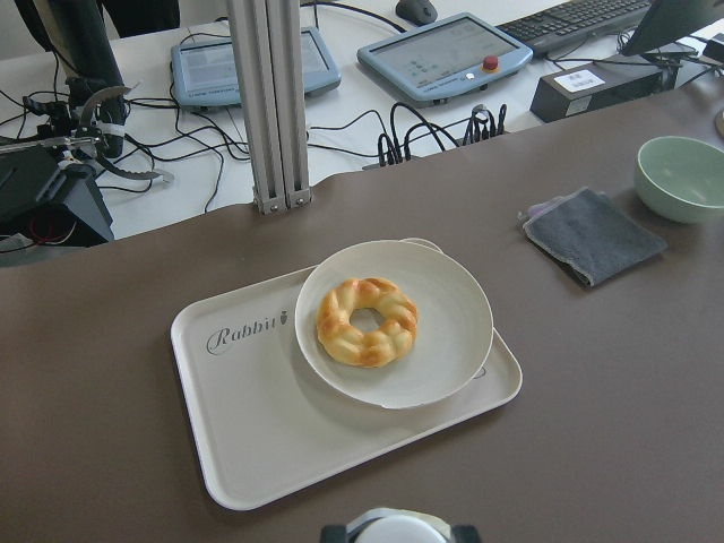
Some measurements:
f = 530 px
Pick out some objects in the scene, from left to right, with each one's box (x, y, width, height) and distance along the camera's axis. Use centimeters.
- white rectangular tray: [171, 268, 351, 242], 51.3 cm
- white round plate: [295, 241, 198, 169], 58.4 cm
- braided bread ring: [316, 278, 101, 90], 55.8 cm
- dark gray cloth: [523, 188, 144, 98], 72.2 cm
- black cardboard box: [531, 55, 133, 67], 96.2 cm
- light green bowl: [635, 136, 89, 87], 80.3 cm

